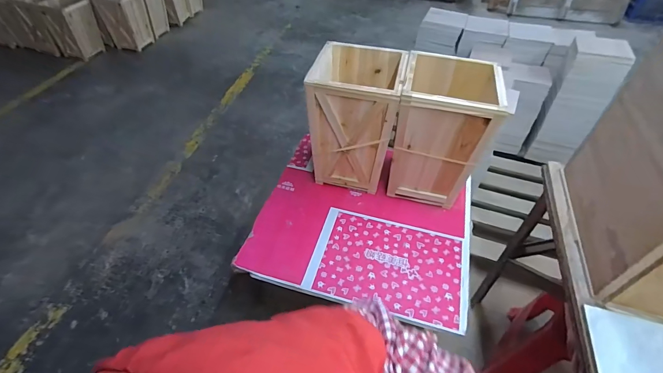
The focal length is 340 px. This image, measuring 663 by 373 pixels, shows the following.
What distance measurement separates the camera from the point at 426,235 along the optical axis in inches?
39.78

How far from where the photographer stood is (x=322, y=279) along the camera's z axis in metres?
0.907

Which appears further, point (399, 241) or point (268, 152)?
point (268, 152)

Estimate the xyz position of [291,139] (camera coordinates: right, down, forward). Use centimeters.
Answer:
(-22.7, -26.4, 193.5)

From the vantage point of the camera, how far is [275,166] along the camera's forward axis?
1.832 metres

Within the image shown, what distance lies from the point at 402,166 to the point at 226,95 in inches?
66.42

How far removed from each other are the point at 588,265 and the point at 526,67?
122.3cm

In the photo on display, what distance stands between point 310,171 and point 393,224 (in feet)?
1.119

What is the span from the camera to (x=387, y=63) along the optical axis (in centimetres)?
100.8

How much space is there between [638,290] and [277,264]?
741 millimetres

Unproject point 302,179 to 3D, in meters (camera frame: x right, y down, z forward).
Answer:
(-0.097, -0.024, 1.163)

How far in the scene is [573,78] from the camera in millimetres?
1462

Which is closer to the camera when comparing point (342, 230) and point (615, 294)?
point (615, 294)

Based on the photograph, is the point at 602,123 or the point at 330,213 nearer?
the point at 602,123

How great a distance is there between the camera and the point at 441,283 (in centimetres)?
90.3

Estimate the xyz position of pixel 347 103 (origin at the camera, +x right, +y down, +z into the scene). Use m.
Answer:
(0.041, -0.217, 0.896)

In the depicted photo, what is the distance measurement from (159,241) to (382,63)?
119.3 centimetres

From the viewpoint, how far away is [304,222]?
1.035 meters

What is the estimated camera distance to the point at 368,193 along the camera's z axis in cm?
112.4

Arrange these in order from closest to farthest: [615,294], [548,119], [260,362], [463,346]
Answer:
[260,362] < [615,294] < [463,346] < [548,119]

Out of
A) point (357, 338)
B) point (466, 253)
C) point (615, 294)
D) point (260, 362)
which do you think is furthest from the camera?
point (466, 253)

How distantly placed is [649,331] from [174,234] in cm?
153.4

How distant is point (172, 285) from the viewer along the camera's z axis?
4.296 ft
